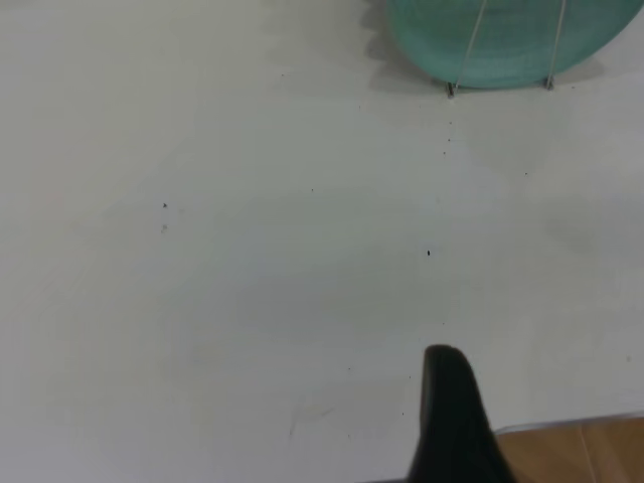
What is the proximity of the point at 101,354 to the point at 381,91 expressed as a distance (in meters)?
0.316

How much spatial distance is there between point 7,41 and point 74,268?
264mm

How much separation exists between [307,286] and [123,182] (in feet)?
0.598

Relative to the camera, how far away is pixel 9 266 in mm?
484

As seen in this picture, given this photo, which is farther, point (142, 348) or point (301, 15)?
point (301, 15)

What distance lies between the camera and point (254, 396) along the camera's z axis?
428mm

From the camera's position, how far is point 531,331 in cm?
43.9

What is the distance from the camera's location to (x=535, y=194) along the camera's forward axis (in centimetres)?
48.9

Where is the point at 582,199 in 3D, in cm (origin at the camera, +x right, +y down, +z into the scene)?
(19.7, -3.8, 48.5)

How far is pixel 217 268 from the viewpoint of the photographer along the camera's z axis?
1.556 ft

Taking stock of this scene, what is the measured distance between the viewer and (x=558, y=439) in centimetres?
40.6

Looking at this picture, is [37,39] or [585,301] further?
[37,39]

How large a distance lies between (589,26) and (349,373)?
1.092 feet

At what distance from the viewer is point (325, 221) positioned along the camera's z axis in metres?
0.488

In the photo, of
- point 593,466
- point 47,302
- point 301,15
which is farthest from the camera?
point 301,15

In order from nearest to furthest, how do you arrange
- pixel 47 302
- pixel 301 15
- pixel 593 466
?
pixel 593 466 < pixel 47 302 < pixel 301 15

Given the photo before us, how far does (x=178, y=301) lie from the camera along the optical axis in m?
0.463

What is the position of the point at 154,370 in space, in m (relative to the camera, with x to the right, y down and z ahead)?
(-0.124, 0.087, 0.441)

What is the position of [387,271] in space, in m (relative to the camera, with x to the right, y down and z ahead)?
(0.045, 0.017, 0.466)

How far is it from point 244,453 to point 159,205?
21.0 cm

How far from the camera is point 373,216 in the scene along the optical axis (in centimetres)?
48.7

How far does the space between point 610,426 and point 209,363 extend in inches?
10.75
